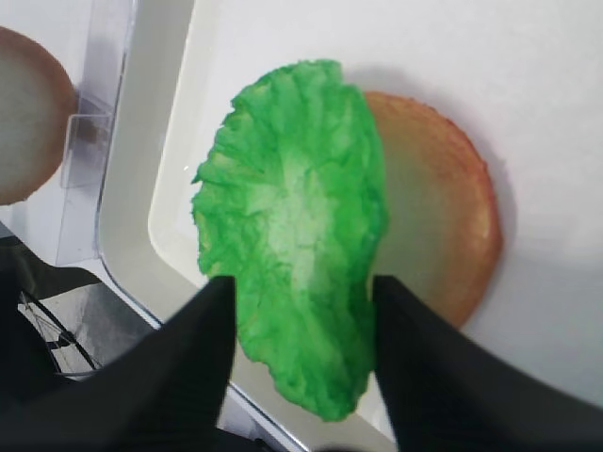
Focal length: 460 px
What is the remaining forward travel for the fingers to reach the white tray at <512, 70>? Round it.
5 centimeters.

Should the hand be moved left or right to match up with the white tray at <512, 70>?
Right.

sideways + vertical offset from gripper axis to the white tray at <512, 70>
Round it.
Right: 7 centimeters, up: 6 centimeters.

